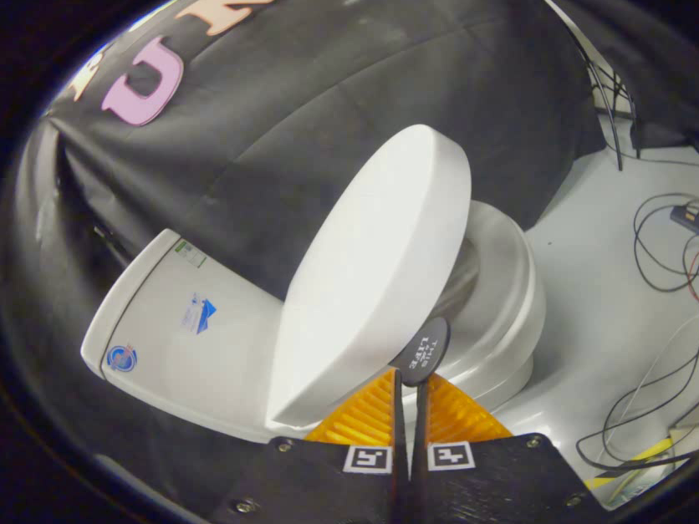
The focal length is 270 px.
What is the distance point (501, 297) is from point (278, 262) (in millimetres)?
659

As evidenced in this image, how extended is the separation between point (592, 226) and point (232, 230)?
3.244 feet

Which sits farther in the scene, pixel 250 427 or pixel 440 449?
pixel 250 427

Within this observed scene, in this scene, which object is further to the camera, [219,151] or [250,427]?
[219,151]

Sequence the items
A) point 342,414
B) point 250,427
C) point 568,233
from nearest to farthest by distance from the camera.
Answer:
1. point 342,414
2. point 250,427
3. point 568,233

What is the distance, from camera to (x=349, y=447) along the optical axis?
0.219ft

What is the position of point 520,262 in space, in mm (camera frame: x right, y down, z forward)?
(159, 0, 222)

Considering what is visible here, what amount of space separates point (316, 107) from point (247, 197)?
0.294 m

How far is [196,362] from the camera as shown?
0.313 metres

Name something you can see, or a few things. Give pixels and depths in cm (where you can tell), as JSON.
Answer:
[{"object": "seat", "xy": [502, 300], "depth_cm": 21.7}, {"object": "toilet lid", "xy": [367, 274]}, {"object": "white toilet tank", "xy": [176, 325], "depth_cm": 32.2}, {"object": "pale floor", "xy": [601, 292], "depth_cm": 41.8}]

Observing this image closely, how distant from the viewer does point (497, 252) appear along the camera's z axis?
0.245m

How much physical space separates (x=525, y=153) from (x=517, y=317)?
58.0 cm

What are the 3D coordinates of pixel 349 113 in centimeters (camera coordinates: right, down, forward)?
(-1.7, -35.6, 49.9)

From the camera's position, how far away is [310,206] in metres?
0.659

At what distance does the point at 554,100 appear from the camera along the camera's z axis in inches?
16.93

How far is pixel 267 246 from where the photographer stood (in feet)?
2.429

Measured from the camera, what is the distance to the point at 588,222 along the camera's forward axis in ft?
1.772

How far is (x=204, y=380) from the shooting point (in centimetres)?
30.4
